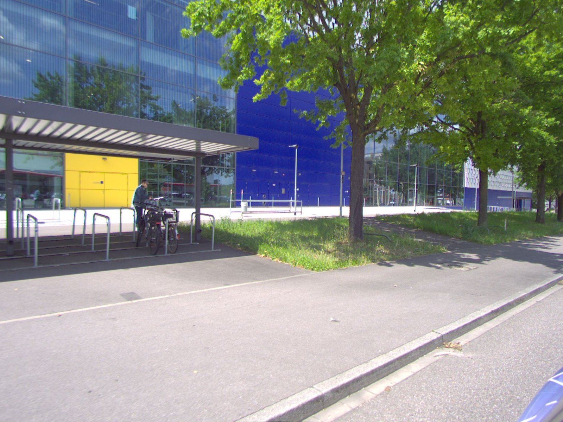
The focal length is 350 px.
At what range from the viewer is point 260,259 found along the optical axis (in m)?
7.76

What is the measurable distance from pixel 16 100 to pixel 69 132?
169 centimetres

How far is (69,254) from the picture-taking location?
7400mm

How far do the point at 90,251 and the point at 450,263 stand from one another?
331 inches

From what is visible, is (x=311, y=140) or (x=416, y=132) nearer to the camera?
(x=416, y=132)

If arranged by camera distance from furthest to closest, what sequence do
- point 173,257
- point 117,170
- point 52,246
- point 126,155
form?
point 117,170 > point 126,155 > point 52,246 > point 173,257

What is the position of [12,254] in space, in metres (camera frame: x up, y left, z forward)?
(-0.87, 5.55, 7.19)

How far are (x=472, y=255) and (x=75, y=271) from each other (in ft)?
32.3

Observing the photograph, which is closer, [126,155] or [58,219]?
[126,155]

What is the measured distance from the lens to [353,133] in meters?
11.3

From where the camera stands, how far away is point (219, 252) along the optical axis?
839 centimetres

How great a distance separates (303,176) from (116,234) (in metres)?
22.8

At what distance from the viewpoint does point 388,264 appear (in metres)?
7.97

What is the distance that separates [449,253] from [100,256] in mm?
9067

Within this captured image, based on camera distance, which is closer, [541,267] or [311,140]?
[541,267]

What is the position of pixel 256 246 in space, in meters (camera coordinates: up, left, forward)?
(-0.84, 0.62, 8.57)

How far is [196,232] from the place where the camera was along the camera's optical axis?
10.0 meters

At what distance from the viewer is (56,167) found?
20.0 metres

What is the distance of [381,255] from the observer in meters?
8.75

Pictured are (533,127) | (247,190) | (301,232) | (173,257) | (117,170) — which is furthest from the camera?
(247,190)

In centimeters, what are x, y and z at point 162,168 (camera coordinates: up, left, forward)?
(404, 1181, 3463)

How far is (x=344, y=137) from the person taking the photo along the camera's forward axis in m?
12.5

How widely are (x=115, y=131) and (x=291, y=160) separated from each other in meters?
24.6
